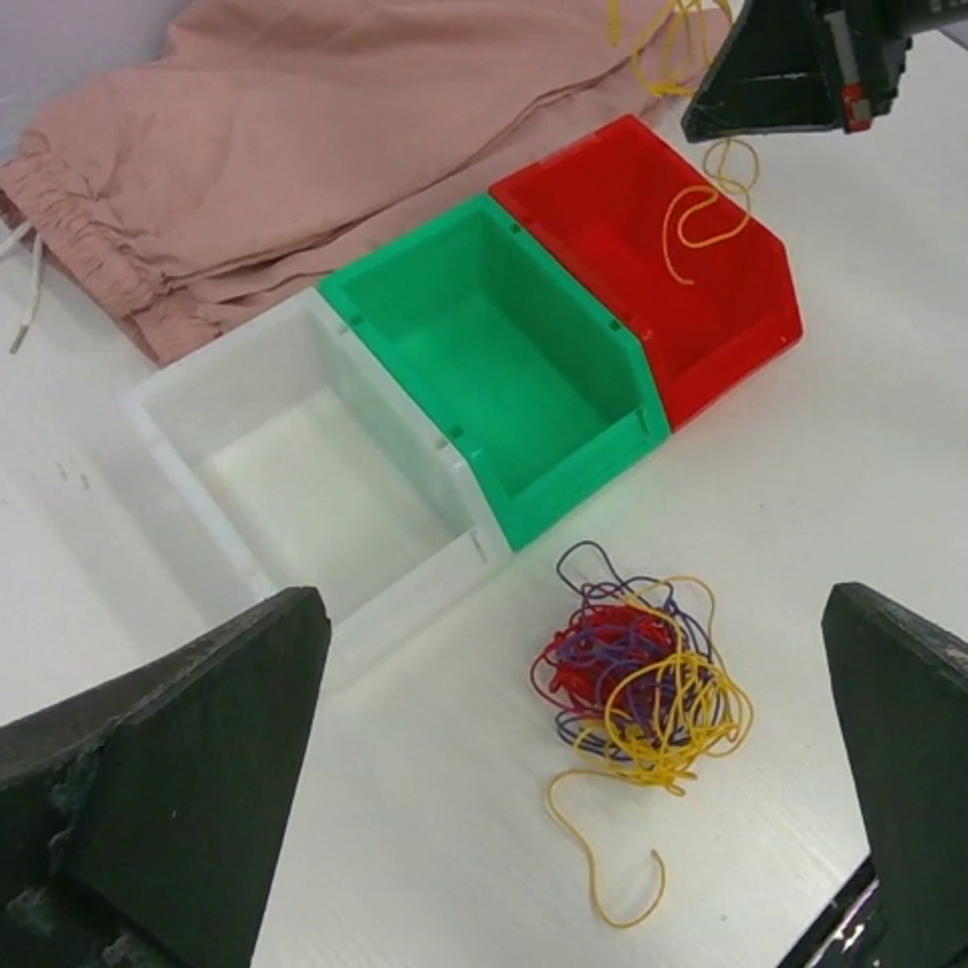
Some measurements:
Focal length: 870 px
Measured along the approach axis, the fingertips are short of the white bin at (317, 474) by 253 millimetres.
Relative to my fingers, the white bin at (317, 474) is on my left.
